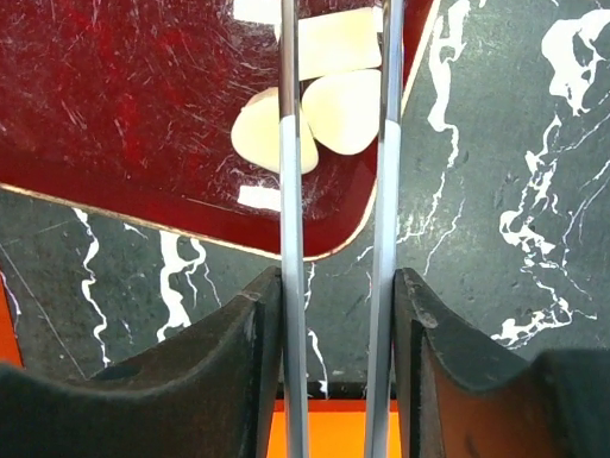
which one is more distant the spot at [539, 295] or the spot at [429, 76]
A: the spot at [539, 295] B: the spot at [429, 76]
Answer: A: the spot at [539, 295]
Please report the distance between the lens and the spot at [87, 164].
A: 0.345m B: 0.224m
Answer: B: 0.224m
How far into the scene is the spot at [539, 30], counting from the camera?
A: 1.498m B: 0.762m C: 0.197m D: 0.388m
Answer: C: 0.197m
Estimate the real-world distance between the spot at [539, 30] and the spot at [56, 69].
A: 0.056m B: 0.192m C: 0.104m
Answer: B: 0.192m
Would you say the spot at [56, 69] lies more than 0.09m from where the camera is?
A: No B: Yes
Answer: B: Yes
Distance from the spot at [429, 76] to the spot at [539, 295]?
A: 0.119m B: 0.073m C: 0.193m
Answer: A: 0.119m
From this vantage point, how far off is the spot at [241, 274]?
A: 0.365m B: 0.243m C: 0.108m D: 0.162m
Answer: B: 0.243m
